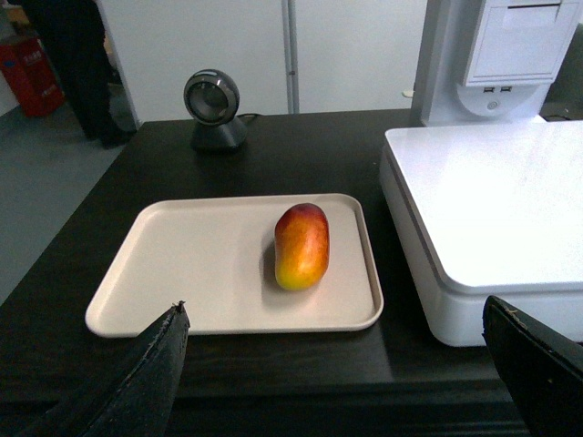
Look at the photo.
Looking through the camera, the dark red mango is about 15 in away.
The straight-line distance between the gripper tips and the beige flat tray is 14 in.
